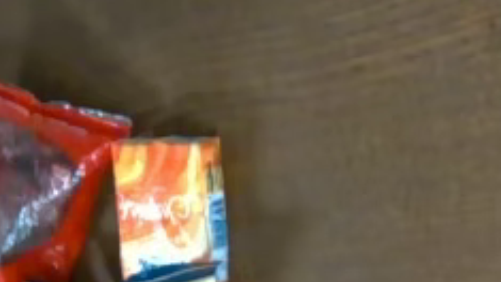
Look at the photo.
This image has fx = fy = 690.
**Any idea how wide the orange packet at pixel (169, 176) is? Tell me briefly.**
Best guess: 53 mm.

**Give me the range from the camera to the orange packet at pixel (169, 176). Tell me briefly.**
Around 334 mm.

